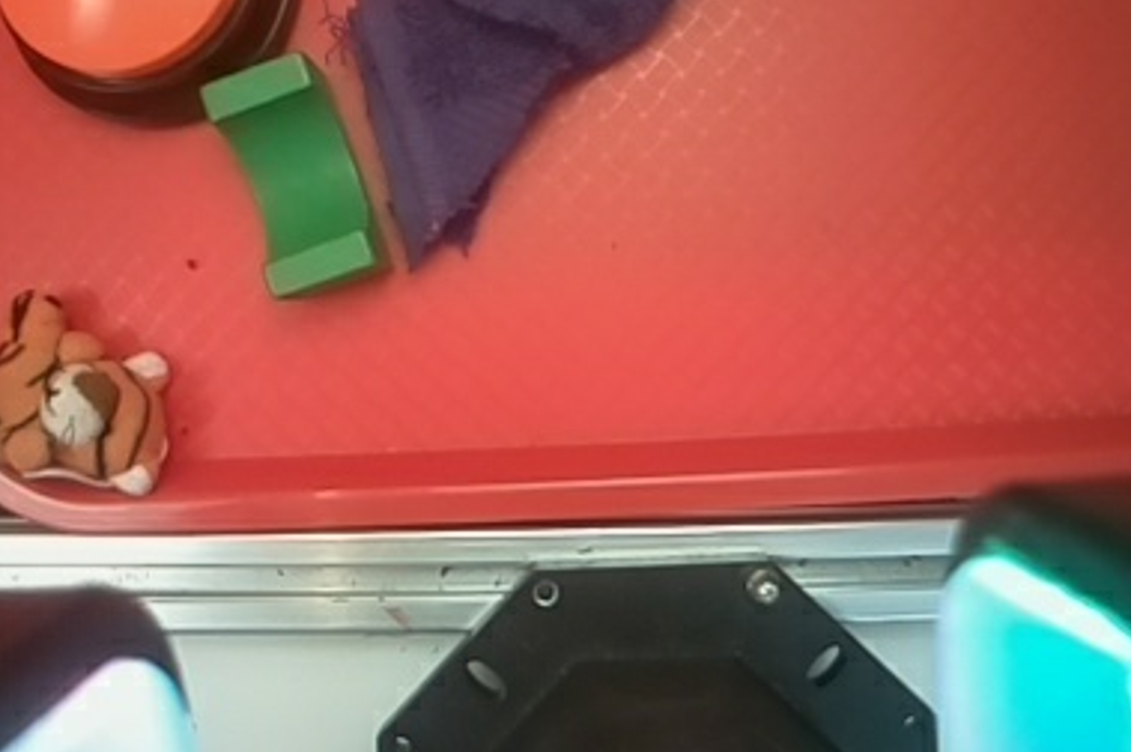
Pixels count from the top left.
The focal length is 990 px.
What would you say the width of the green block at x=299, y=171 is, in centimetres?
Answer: Just about 3.0 centimetres.
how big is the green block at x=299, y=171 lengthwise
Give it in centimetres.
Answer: Looks like 6.1 centimetres.
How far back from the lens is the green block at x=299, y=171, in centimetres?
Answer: Maybe 27.1 centimetres.
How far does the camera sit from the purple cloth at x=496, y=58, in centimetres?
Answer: Looks like 26.8 centimetres.
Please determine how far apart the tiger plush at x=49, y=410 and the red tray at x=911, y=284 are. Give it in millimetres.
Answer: Approximately 243 millimetres.
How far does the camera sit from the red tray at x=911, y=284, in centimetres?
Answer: 28.7 centimetres or so.
